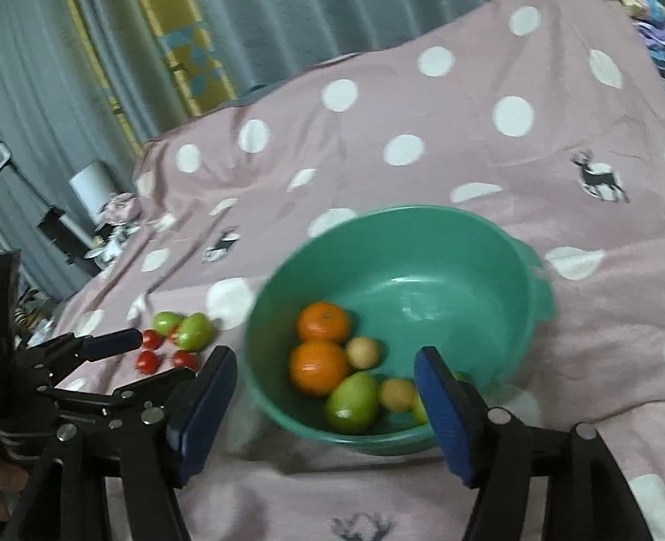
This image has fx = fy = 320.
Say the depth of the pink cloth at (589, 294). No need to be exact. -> The camera is 22 centimeters from the pink cloth at (589, 294).
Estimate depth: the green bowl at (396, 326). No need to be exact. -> I'd estimate 27 centimeters.
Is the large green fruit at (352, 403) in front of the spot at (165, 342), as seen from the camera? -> Yes
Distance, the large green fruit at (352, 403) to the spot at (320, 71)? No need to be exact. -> About 62 centimeters, straight-line.
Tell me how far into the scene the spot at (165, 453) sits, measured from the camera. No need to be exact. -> I'd estimate 6 centimeters.
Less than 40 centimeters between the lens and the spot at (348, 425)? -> Yes
